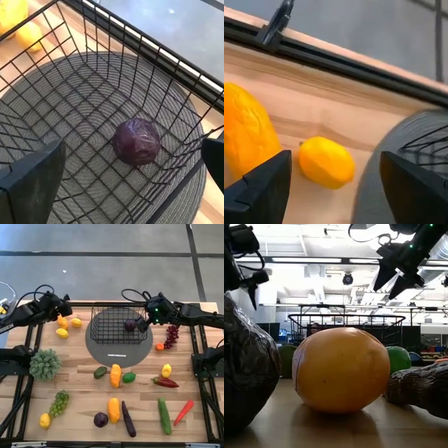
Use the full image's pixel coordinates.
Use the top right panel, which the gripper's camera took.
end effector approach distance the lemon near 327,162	0.10 metres
